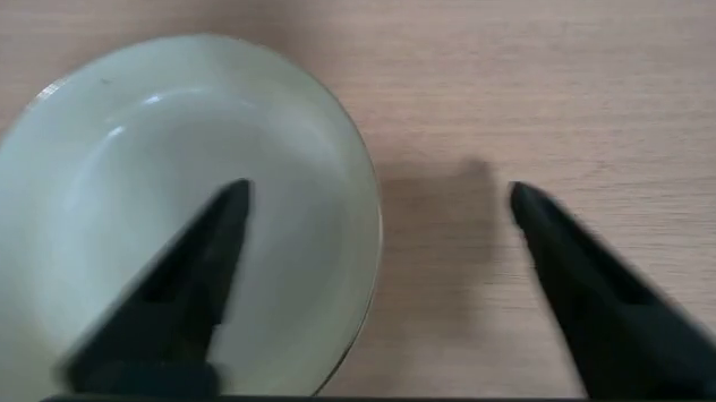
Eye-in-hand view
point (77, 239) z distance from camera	0.15 m.
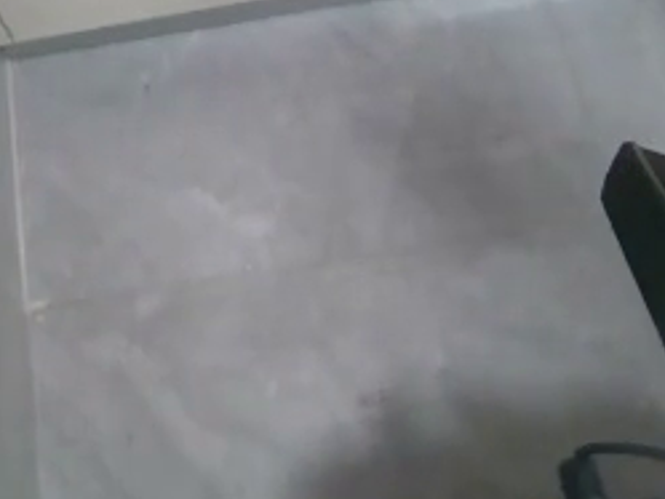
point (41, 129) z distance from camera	0.81 m.
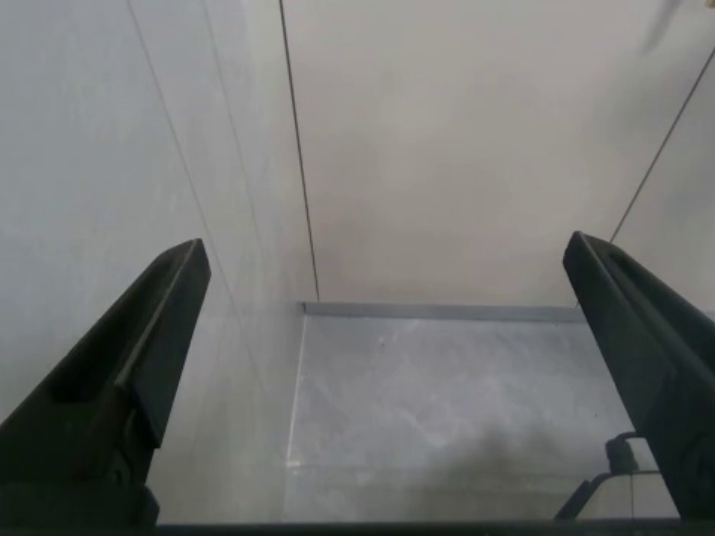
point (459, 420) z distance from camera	0.73 m.
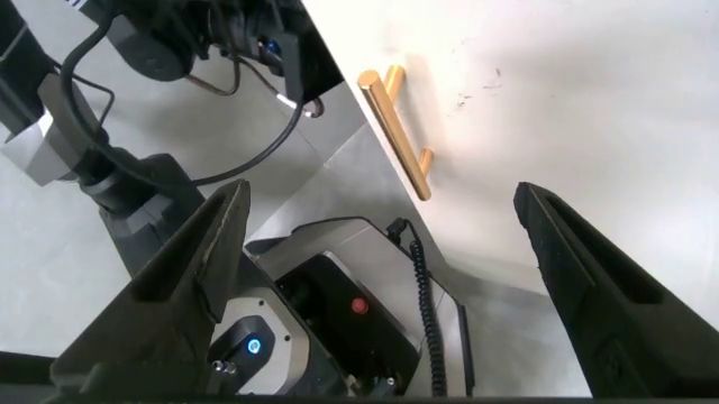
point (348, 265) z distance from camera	0.91 m.
